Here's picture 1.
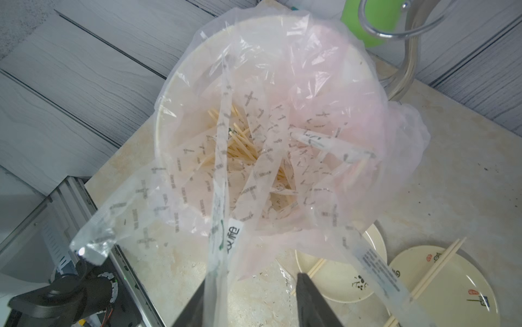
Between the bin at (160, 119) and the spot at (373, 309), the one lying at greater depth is the spot at (373, 309).
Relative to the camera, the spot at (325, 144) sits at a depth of 144 mm.
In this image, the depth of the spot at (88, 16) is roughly 326 mm.
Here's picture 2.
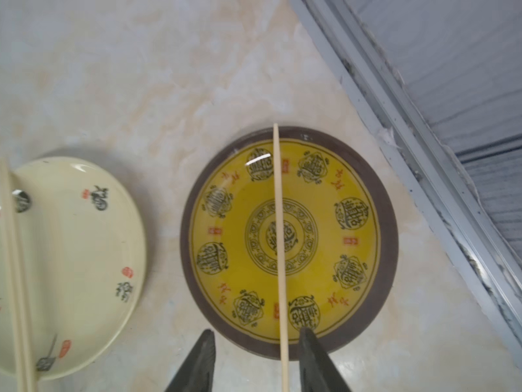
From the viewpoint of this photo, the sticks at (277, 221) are 148 mm away.
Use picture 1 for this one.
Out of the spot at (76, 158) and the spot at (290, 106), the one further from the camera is the spot at (76, 158).
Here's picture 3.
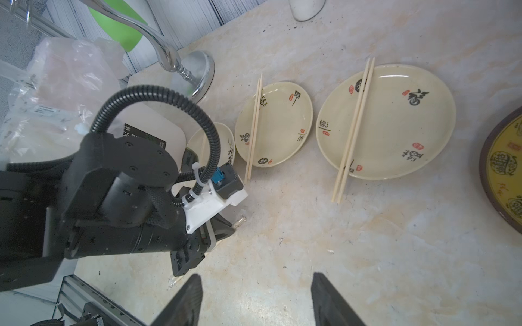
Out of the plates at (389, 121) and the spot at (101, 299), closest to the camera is the plates at (389, 121).
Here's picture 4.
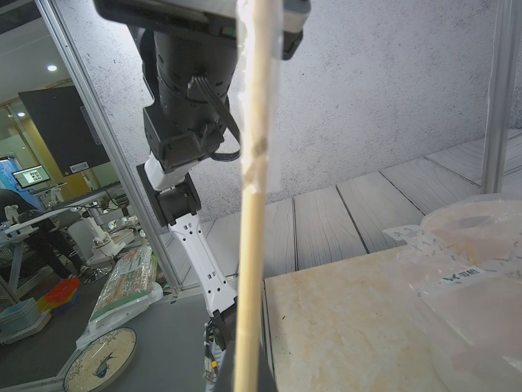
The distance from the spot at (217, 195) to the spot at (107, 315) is 450 mm.
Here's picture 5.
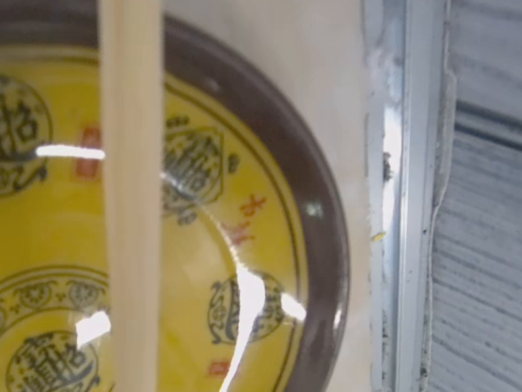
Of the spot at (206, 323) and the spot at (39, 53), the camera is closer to the spot at (39, 53).
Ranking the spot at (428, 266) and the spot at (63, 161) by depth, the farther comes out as the spot at (428, 266).
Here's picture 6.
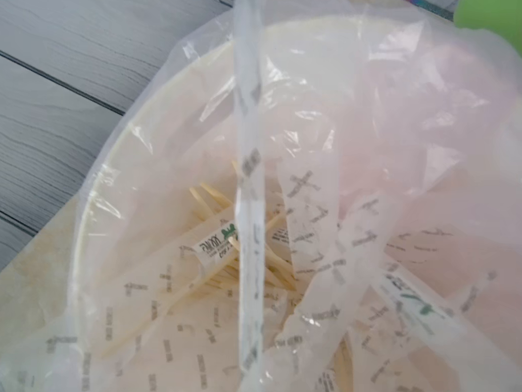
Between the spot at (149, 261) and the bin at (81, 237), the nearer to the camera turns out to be the bin at (81, 237).
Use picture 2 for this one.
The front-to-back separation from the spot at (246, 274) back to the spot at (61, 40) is 49 mm.
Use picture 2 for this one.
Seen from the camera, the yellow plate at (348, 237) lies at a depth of 156 mm.
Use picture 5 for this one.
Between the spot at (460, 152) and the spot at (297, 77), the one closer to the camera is the spot at (297, 77).
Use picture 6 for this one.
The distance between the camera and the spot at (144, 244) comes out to 170 mm.
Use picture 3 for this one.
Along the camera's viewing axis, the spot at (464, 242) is 186 mm out.
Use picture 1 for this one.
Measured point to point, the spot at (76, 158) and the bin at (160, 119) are 478 mm apart.
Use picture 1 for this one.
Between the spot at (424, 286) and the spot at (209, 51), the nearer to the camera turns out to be the spot at (209, 51).
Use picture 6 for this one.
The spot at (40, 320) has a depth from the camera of 426 mm.
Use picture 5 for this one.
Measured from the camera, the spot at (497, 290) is 227 mm away.
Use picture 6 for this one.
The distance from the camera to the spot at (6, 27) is 369 mm.
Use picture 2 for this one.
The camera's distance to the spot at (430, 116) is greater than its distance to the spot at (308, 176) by 27 mm.
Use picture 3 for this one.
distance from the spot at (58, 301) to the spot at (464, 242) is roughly 982 mm
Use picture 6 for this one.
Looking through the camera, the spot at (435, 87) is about 153 mm away.
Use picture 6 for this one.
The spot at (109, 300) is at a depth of 147 mm.
